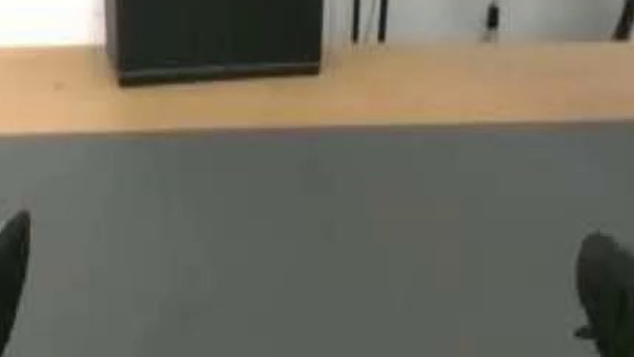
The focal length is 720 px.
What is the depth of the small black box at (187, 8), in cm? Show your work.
Real span ≈ 20.4 cm
Edges: (106, 8), (322, 8)
Apparent span = 322 - 106 = 216 px
Distance from the camera = focal length * real span / apparent span = 720 * 20.4 / 216 = 68.0 cm
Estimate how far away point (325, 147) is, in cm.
54.9
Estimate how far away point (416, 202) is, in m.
0.477
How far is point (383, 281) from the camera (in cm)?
39.6
